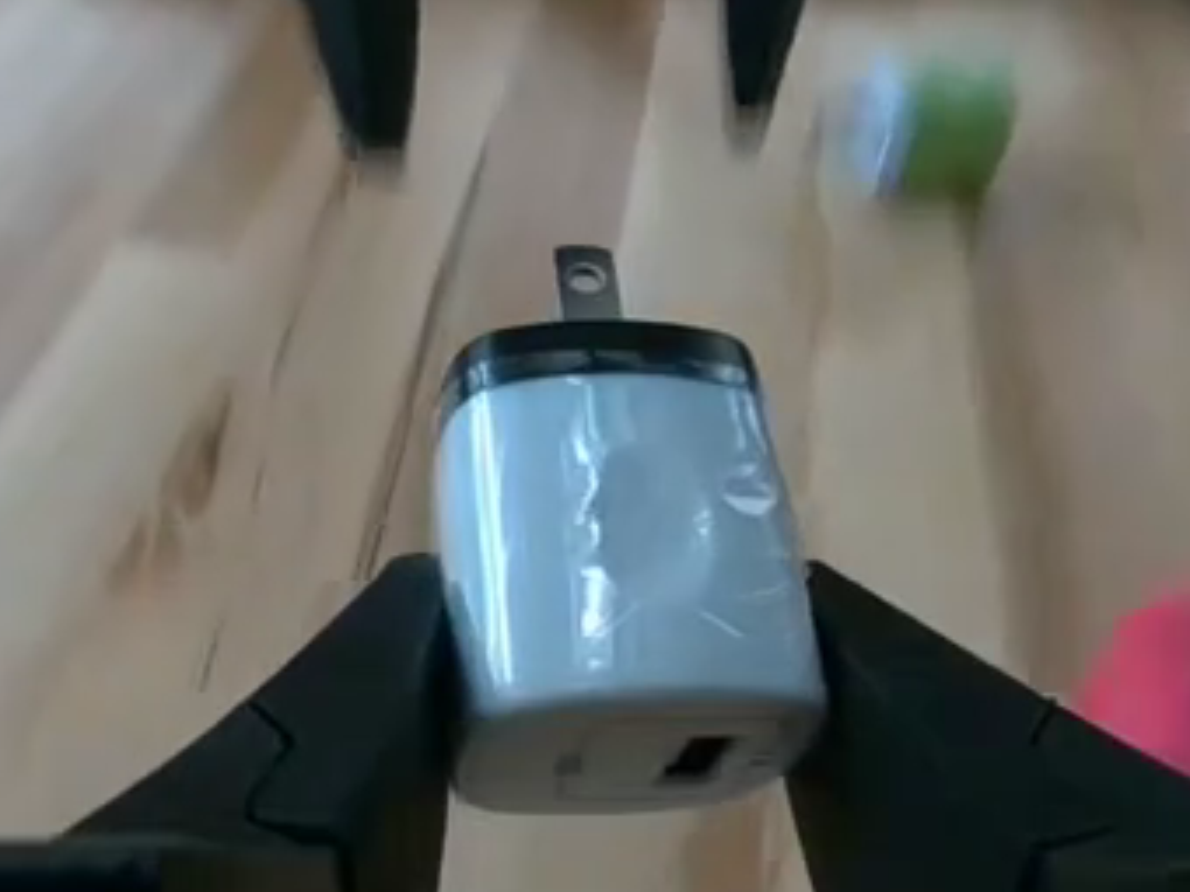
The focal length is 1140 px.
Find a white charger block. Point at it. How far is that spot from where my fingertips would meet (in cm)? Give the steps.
Where the fingertips would meet: at (609, 634), depth ~ 11.0 cm
White charger block: at (624, 571), depth ~ 8.3 cm
Ahead = object depth - fingertip depth = 8.3 - 11.0 = -2.7 cm
Right of the fingertips ~ -0.1 cm
Down from the fingertips ~ -0.9 cm
Straight-line distance = sqrt(ahead**2 + right**2 + down**2) = sqrt((-2.7)**2 + (-0.1)**2 + (-0.9)**2) = 2.8 cm
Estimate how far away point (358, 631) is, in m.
0.089
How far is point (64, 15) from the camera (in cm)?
39.6
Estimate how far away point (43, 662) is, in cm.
21.7
